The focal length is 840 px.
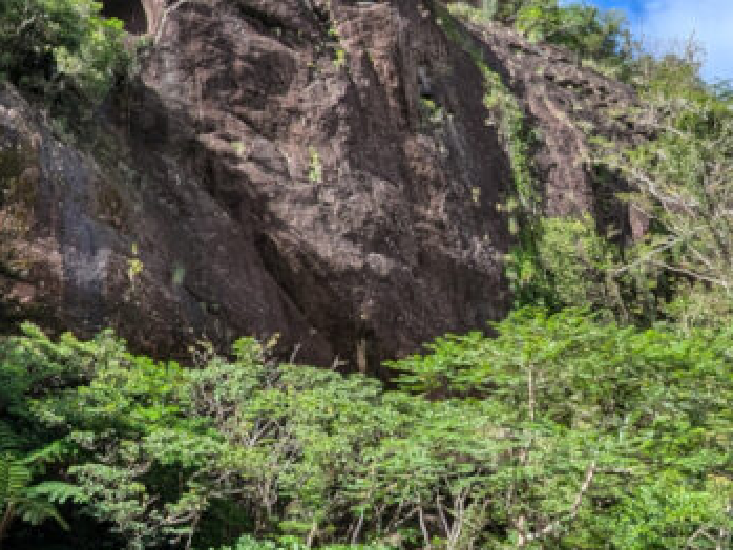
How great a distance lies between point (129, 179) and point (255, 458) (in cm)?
527

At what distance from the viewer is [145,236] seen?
10.8 m

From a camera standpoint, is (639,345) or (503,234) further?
(503,234)

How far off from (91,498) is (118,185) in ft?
15.9

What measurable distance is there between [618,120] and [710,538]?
1707 centimetres

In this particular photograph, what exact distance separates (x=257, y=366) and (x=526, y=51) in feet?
50.1

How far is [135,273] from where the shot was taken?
10305mm

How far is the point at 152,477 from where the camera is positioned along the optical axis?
310 inches

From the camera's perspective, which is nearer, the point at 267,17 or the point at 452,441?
the point at 452,441

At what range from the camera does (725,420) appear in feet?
28.2

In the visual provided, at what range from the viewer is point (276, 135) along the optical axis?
13561 mm

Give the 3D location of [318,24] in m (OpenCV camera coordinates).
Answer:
(-0.93, -4.64, 15.21)

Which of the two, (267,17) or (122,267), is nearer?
(122,267)

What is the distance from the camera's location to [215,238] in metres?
12.1

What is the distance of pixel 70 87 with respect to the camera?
10.9 meters

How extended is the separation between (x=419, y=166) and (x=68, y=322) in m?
7.94

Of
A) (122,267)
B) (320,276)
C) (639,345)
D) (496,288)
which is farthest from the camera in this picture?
(496,288)

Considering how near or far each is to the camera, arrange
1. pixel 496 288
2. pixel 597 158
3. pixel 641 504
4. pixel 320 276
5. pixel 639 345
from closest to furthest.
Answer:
pixel 641 504
pixel 639 345
pixel 320 276
pixel 496 288
pixel 597 158

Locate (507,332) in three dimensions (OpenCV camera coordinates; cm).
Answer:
(125, 50, 883)

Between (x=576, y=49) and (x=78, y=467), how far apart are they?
2323 centimetres

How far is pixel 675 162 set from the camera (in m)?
20.3

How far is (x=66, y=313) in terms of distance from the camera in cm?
943

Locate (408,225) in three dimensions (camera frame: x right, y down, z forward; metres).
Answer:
(0.58, -0.89, 14.66)
